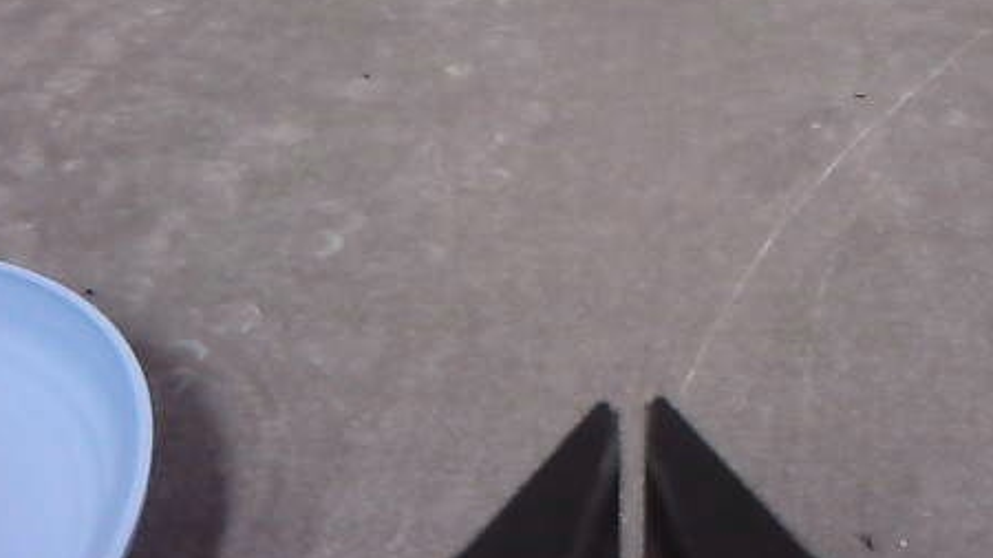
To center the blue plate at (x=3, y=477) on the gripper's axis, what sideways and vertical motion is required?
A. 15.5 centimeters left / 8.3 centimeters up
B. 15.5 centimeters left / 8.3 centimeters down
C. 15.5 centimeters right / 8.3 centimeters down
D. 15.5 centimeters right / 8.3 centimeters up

B. 15.5 centimeters left / 8.3 centimeters down

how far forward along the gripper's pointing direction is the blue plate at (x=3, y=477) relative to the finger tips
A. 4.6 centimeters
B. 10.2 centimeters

B. 10.2 centimeters

